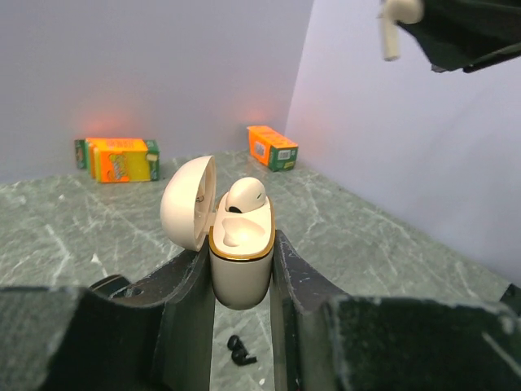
A string stretched from the rounded cream plastic earbud at x=247, y=195 to the cream plastic charging case at x=241, y=238 would measure 0.8 inches.
The breadth of the rounded cream plastic earbud at x=247, y=195 is about 0.6 inches.
Seen from the camera, the cream plastic charging case at x=241, y=238 lies at a depth of 4.4 inches.
